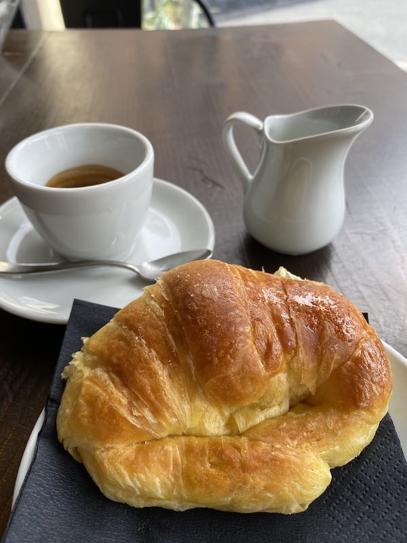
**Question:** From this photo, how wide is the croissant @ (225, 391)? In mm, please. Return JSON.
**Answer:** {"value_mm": 124}

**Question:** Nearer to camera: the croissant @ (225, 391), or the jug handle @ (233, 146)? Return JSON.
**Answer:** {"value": "croissant"}

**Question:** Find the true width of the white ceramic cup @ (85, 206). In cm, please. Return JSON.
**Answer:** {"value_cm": 6.8}

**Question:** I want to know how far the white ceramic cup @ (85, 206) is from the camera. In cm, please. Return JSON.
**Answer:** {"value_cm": 30.6}

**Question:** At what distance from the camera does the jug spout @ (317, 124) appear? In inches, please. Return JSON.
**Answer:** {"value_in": 13.1}

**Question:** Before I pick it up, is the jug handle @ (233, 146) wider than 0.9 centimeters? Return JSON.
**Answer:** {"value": true}

